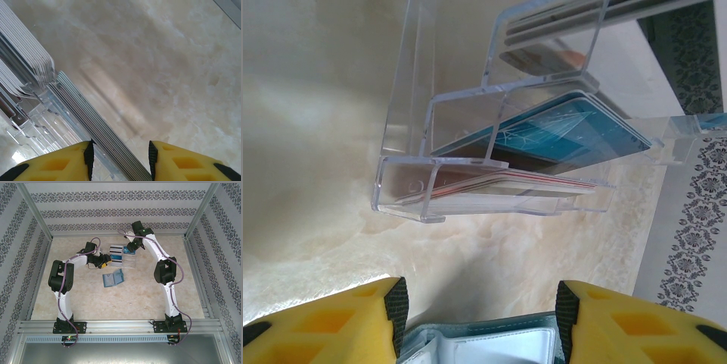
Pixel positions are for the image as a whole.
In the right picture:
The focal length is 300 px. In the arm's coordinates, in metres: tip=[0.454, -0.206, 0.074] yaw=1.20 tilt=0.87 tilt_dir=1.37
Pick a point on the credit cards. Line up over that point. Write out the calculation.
Credit cards: at (560, 133)
Where the gripper would land: (384, 237)
Error right in the image ~ 0.030 m
Error up in the image ~ 0.047 m
Image right, in the arm's axes = (cos(yaw), sin(yaw)) = (cos(1.20), sin(1.20)) = (0.362, 0.932)
Image up, in the arm's axes = (-sin(yaw), cos(yaw)) = (-0.932, 0.362)
Move = error right * image right + error up * image up = 0.030 * (0.362, 0.932) + 0.047 * (-0.932, 0.362) = (-0.033, 0.045) m
Goal = tip + move = (0.454, -0.206) + (-0.033, 0.045) = (0.421, -0.161) m
Length of the move = sqrt((-0.033)**2 + 0.045**2) = 0.056 m
Lined up to begin with (within 0.02 m)? 0.056 >= 0.02, so no
